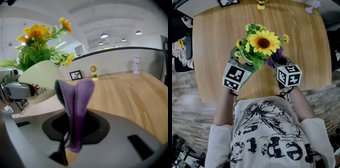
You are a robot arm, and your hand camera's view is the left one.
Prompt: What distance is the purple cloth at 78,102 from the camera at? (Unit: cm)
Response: 8 centimetres

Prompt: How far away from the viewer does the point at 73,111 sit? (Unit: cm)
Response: 8 centimetres

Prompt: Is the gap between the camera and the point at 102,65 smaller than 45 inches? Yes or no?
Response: Yes

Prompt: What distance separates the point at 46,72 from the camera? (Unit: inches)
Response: 3 inches

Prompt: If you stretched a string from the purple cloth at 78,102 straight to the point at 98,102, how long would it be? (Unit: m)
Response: 0.21 metres

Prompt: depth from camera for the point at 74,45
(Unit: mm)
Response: 3854 millimetres

